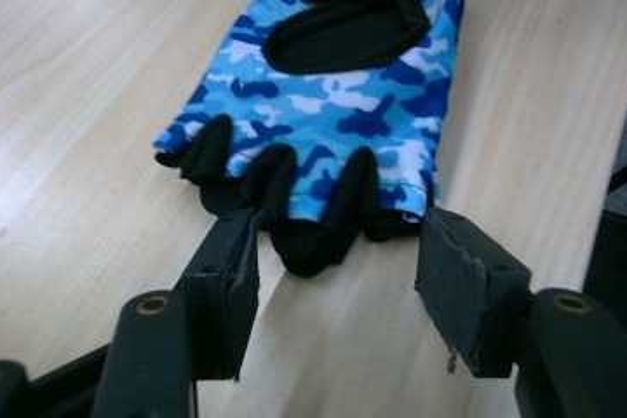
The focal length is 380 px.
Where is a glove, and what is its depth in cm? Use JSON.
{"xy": [303, 133], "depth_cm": 11.3}
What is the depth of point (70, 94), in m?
0.177
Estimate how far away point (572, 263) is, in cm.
10.9
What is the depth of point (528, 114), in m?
0.133
